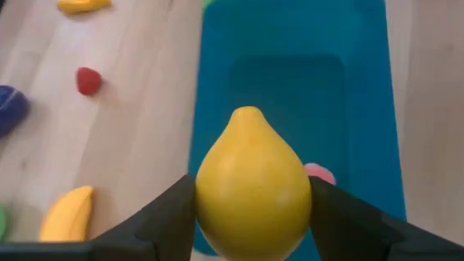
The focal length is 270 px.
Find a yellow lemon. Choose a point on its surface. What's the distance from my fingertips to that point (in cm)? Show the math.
Where the fingertips would meet: at (245, 194), depth ~ 10.9 cm
Yellow lemon: at (253, 195), depth ~ 8.7 cm
Forward = object depth - fingertip depth = 8.7 - 10.9 = -2.2 cm
Right of the fingertips ~ 0.1 cm
Down from the fingertips ~ -0.4 cm
Distance = sqrt(forward**2 + right**2 + down**2) = sqrt((-2.2)**2 + 0.1**2 + (-0.4)**2) = 2.2 cm
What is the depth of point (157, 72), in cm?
27.9
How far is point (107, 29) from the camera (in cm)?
30.5
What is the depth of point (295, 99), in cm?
24.6
